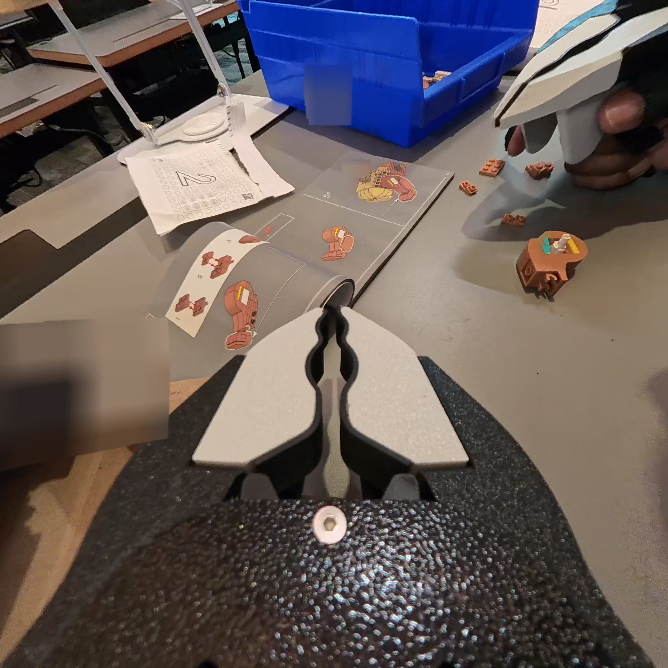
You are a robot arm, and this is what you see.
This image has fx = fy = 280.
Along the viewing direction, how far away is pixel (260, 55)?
around 38.2 cm
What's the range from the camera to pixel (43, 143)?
around 115.8 cm
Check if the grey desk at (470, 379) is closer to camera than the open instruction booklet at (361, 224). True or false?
true
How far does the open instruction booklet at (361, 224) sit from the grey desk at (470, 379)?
around 16.3 cm
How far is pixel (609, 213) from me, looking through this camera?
around 22.8 cm
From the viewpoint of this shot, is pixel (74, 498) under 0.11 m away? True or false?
false
